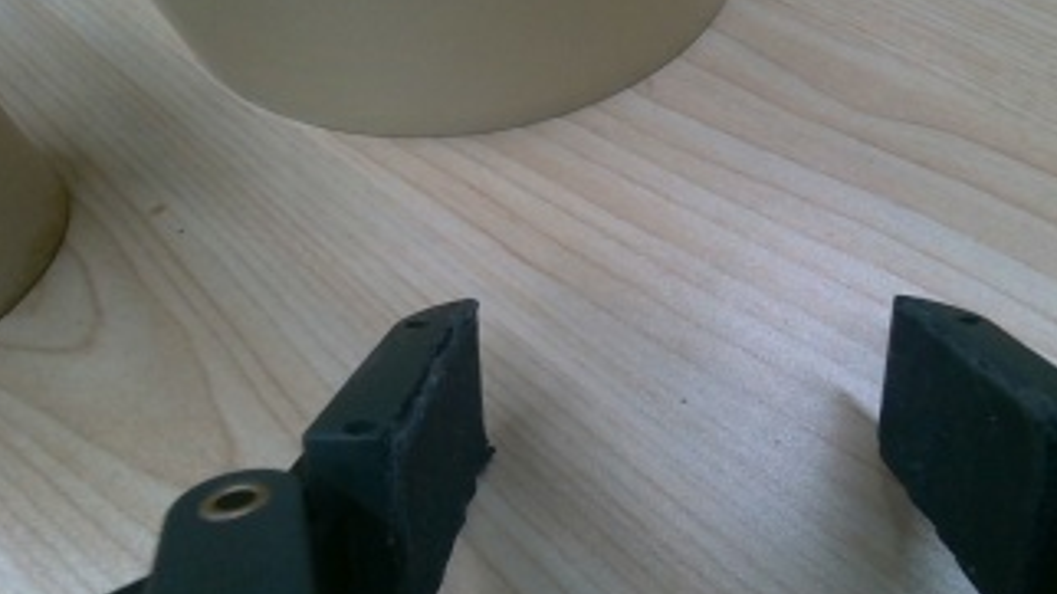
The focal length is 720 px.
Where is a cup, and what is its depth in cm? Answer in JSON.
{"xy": [388, 18], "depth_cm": 11.4}
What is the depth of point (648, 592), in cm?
9.5
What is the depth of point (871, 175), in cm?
13.2
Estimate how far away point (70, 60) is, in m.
0.150
